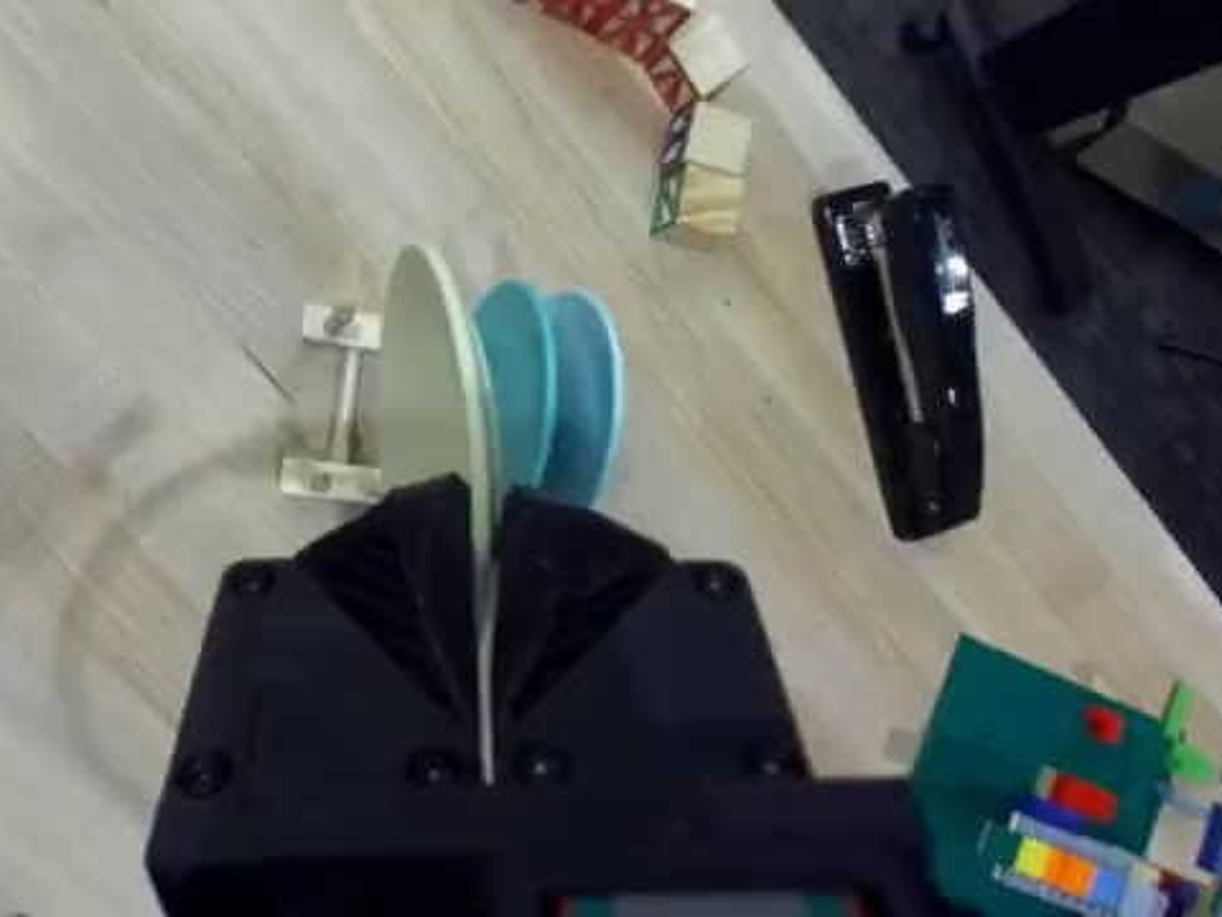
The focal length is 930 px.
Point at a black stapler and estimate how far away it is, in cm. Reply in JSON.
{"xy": [887, 233], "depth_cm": 44.0}
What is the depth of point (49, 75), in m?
0.392
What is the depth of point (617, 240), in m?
0.453
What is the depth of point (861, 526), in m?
0.484
